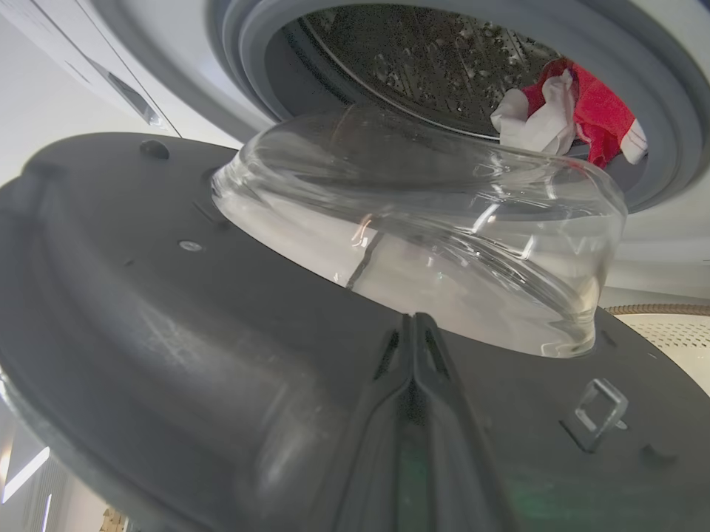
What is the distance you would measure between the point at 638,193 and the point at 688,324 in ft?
1.00

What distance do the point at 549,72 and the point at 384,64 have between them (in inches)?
6.56

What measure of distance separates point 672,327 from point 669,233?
23.3cm

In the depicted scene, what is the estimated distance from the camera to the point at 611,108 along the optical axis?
0.24m

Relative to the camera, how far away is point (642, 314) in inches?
15.88

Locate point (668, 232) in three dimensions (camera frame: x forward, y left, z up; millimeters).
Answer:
(269, -261, 28)

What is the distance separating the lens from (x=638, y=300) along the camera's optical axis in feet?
1.34

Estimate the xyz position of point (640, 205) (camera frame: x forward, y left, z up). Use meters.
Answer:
(0.240, -0.210, 0.045)

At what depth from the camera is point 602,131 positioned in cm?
26.7

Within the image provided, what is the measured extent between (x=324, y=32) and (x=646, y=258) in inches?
14.81

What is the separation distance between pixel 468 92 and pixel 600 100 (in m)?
0.17

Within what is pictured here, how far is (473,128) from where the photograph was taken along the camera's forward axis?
0.40 metres

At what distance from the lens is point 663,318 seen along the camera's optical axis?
1.341 ft

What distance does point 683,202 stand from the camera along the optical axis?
206mm

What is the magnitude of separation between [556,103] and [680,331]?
1.149 ft

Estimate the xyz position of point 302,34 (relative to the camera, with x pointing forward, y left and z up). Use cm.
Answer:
(29.6, 4.2, 18.8)

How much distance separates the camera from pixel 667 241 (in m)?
0.28

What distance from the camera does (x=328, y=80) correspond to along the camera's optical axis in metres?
0.34
